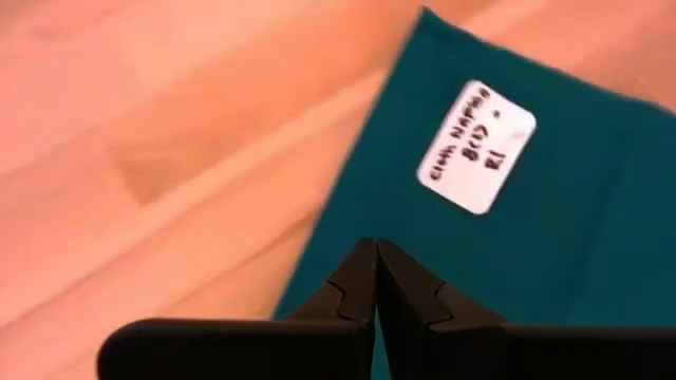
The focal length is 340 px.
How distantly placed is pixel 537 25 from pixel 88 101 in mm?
227

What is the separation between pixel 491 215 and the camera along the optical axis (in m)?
0.159

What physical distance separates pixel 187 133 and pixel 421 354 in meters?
0.149

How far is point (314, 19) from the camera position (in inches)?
6.75

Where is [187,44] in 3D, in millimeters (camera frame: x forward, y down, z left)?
(171, -75, 77)

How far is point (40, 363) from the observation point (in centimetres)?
15.2

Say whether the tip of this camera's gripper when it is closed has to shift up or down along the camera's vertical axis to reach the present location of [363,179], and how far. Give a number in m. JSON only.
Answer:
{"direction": "up", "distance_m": 0.026}

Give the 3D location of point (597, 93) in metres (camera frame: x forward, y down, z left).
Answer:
(0.165, -0.049, -0.125)

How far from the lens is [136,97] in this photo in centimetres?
16.8

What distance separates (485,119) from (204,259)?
14.8 centimetres

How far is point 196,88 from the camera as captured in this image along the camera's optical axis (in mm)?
168

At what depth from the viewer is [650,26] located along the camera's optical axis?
0.169 m

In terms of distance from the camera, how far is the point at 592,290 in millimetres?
154

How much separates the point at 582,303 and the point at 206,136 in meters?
0.191

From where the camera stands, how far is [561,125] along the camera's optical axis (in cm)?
16.3

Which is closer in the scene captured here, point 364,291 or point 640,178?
point 364,291

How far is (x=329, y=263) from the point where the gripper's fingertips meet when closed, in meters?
0.052

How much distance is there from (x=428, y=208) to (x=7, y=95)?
213mm

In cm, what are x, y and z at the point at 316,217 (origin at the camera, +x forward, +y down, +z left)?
(16.0, 1.1, 1.2)

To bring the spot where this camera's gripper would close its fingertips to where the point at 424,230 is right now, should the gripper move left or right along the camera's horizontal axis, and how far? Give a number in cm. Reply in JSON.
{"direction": "right", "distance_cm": 2.8}

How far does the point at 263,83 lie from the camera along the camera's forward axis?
16.8cm

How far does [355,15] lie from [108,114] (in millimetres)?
132

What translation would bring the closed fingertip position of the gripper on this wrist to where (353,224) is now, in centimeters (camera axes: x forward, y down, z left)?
(4.9, -0.5, 0.4)

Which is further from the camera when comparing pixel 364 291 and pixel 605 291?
pixel 605 291
